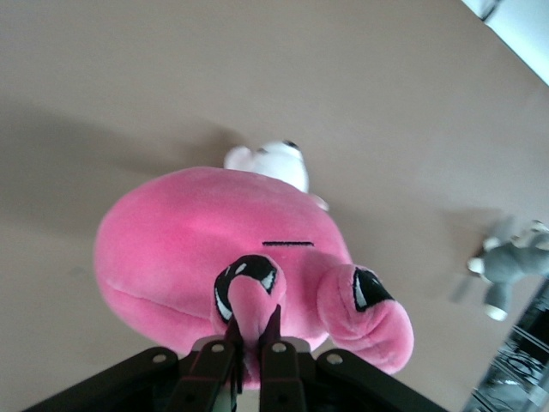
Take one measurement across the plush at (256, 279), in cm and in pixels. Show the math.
True span: about 18.7 cm
Edges: (113, 207), (409, 357)
Apparent span = sqrt((409 - 113)^2 + (357 - 207)^2) = 332 px
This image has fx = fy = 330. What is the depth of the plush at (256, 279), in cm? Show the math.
Distance from the camera = focal length * true span / apparent span = 330 * 18.7 / 332 = 18.6 cm
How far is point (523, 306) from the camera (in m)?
1.06
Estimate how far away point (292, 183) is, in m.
0.42
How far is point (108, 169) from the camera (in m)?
0.48
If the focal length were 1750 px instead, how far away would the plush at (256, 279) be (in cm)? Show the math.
Distance from the camera = focal length * true span / apparent span = 1750 * 18.7 / 332 = 98.6 cm
